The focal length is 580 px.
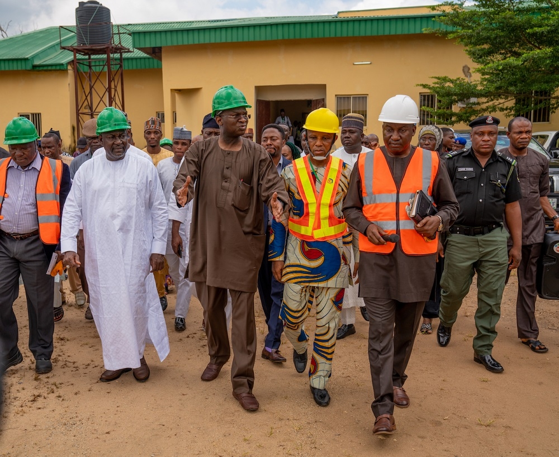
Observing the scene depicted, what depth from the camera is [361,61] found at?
17.6 m

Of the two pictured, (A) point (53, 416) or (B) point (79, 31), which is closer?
(A) point (53, 416)

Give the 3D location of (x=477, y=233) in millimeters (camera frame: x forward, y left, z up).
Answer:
(5367, -1827, -44)

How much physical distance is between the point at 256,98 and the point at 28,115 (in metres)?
9.40

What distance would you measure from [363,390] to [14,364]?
3217 mm

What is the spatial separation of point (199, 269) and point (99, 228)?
96cm

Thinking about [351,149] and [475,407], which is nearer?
[475,407]

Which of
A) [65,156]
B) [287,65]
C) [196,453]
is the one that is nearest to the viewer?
[196,453]

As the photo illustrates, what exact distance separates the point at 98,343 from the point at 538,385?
170 inches

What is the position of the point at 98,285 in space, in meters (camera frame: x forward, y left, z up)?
(4.96, 1.54, -0.49)

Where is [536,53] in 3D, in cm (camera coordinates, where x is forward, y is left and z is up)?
(1359, -601, 410)

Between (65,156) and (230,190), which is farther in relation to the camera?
(65,156)

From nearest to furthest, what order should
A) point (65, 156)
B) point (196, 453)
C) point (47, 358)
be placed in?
point (196, 453) < point (47, 358) < point (65, 156)

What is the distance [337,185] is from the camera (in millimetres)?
4562

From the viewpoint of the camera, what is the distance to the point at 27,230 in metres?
5.24

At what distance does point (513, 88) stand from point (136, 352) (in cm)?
1317

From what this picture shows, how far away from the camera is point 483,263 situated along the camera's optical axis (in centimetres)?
541

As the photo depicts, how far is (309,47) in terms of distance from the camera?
17844 mm

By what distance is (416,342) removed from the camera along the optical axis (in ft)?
20.4

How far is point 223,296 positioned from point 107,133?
5.64ft

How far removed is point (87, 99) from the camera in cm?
2122

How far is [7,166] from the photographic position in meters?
5.26

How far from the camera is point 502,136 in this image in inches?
434
